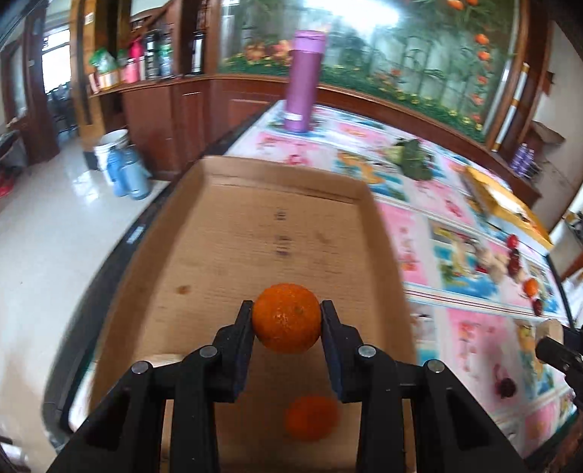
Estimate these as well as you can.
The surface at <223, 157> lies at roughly 267 millimeters from the camera.
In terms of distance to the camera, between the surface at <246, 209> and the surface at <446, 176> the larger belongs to the surface at <446, 176>.
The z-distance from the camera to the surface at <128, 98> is 1036 millimeters.
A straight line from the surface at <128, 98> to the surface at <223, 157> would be 1476 millimeters long.
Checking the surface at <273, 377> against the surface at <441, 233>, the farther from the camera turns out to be the surface at <441, 233>.
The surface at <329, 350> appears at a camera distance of 86 millimeters.
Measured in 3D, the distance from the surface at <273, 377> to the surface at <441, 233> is 296 millimeters.
